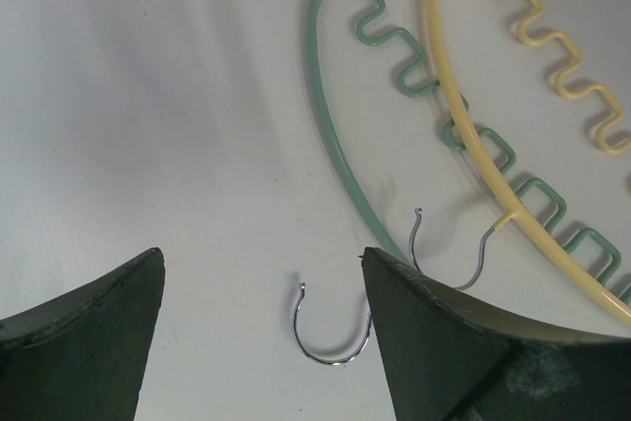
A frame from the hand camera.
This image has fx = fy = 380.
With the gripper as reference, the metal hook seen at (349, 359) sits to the right.
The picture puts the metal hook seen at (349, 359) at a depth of 23.4 cm.
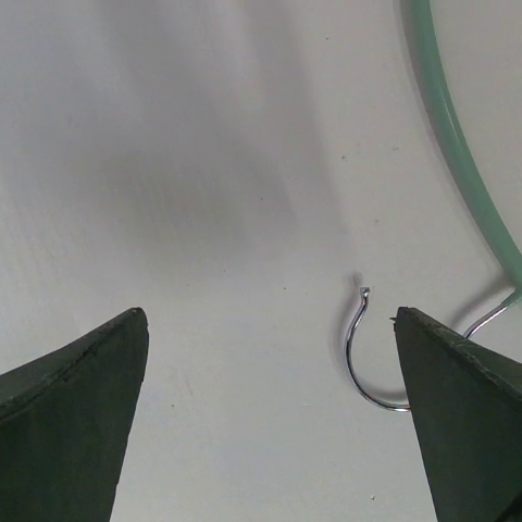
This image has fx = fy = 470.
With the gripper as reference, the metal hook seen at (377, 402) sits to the right.
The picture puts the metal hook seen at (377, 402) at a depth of 19.6 cm.
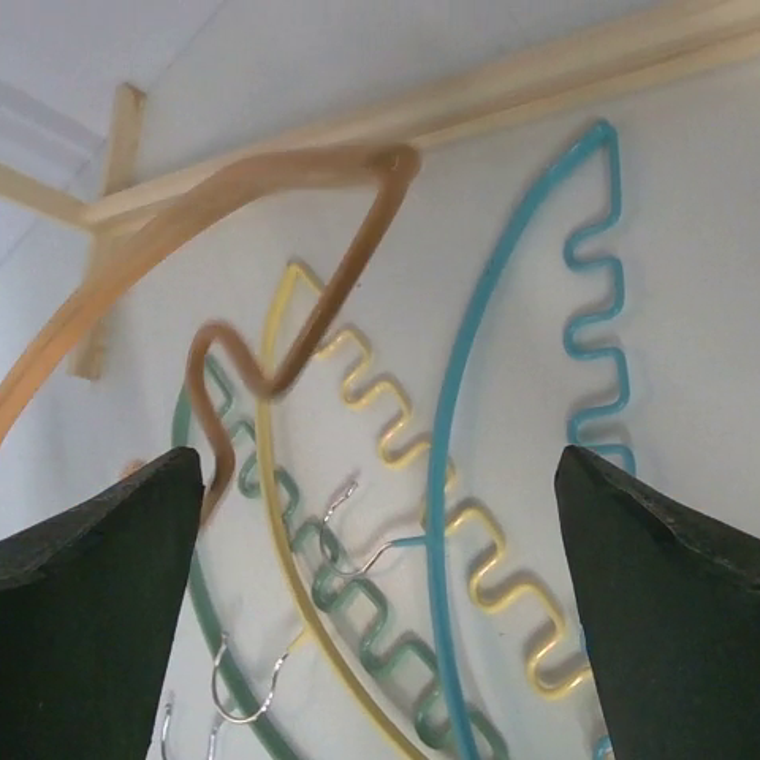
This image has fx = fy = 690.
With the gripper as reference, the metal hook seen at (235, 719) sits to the left.
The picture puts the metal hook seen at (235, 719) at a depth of 42.4 cm.
